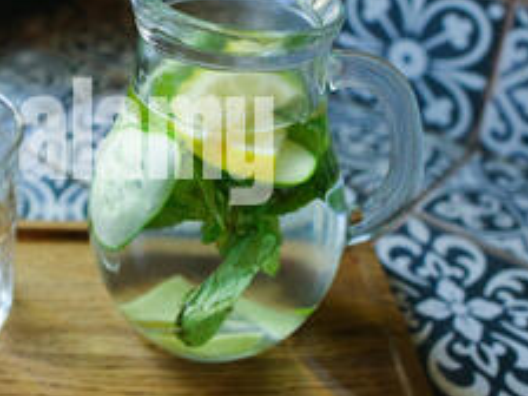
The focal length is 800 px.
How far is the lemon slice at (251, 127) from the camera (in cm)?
36.4
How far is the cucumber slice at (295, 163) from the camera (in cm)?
37.1
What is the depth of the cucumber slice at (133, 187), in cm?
38.9
